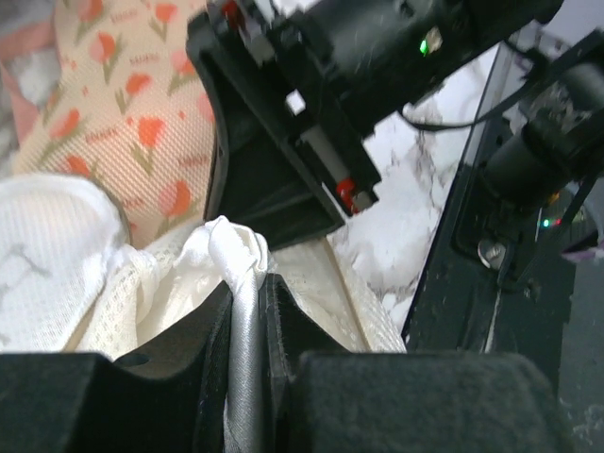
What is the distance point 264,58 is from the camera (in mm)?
132

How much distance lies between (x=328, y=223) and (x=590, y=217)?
361 mm

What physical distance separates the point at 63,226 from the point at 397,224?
0.262m

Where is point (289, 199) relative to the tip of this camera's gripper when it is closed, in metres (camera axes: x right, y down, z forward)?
(0.013, -0.033, 0.040)

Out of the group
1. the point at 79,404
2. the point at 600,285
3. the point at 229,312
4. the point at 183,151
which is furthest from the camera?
the point at 600,285

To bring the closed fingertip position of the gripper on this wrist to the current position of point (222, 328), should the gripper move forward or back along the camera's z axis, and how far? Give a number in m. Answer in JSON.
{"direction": "back", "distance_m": 0.053}

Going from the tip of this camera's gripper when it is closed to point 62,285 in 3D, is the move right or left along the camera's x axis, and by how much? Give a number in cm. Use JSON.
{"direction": "left", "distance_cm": 12.3}

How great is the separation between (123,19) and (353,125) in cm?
26.0

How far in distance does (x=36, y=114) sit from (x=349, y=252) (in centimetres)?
27.2

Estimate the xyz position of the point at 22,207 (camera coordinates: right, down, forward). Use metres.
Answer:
(-0.175, -0.012, 0.242)

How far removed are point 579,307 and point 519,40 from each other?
0.381 meters

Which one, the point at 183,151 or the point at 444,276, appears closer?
the point at 183,151

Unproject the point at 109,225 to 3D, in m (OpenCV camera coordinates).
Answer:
(-0.120, -0.001, 0.248)

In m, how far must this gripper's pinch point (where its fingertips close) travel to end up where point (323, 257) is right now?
0.122

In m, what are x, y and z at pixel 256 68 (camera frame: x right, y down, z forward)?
(-0.016, -0.055, 0.142)

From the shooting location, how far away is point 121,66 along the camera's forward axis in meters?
0.300

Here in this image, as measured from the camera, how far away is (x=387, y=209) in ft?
1.214

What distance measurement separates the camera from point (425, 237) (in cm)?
36.6

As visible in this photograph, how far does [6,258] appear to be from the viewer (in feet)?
0.786

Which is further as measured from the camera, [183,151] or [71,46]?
[71,46]

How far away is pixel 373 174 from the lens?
0.555ft

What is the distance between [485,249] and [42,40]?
1.446ft

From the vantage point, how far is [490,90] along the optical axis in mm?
502

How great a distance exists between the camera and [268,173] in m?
0.182

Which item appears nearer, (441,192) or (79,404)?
(79,404)

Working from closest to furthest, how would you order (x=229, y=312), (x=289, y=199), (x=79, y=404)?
(x=79, y=404) < (x=229, y=312) < (x=289, y=199)

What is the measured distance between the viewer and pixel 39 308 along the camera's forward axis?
0.230 meters
